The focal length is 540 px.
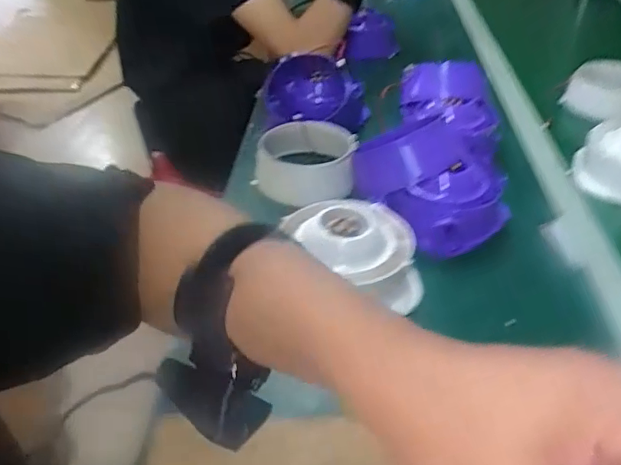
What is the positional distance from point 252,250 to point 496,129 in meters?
0.56

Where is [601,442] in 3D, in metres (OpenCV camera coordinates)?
(0.088, 0.064, 0.162)

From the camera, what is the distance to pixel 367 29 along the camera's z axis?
105.8cm

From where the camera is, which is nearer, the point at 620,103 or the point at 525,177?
the point at 525,177

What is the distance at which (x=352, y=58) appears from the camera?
111.3cm

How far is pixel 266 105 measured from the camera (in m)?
0.87

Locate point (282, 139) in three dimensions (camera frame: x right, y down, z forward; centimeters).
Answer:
(-3.7, -12.6, 74.0)

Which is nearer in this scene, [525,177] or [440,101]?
[525,177]

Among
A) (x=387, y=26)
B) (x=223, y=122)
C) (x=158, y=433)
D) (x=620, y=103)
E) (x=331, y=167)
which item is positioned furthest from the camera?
(x=223, y=122)

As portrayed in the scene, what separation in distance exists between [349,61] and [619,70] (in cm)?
49.3

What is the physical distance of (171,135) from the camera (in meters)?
1.45

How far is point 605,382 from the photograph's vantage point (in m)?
0.17

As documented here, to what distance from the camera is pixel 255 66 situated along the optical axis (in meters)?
1.37

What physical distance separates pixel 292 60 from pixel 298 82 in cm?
4.2

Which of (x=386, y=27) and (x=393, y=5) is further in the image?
(x=393, y=5)

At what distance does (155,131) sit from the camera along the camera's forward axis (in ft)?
4.76

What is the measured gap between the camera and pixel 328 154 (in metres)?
0.74

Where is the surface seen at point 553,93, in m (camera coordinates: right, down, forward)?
(0.411, -0.235, 0.907)

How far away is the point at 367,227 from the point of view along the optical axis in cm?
50.2

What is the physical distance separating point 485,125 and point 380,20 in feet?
1.40

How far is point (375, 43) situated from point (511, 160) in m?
0.51

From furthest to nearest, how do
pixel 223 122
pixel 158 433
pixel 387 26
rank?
pixel 223 122, pixel 387 26, pixel 158 433

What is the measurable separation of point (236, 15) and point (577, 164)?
618mm
